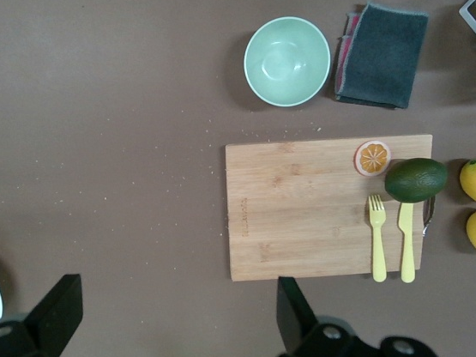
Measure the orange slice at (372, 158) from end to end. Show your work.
Physical size ≈ 5.6 cm
Endpoints: (355, 158), (390, 158)
Size in the image = 390 - 355 = 35 px
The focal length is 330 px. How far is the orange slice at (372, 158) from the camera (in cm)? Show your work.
Depth = focal length * physical size / size in the image = 330 * 5.6 / 35 = 52.8 cm
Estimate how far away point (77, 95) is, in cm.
51.8
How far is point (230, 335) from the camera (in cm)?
61.1
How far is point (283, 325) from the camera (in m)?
0.14
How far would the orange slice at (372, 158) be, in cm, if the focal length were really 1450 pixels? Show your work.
Depth = focal length * physical size / size in the image = 1450 * 5.6 / 35 = 232.0 cm
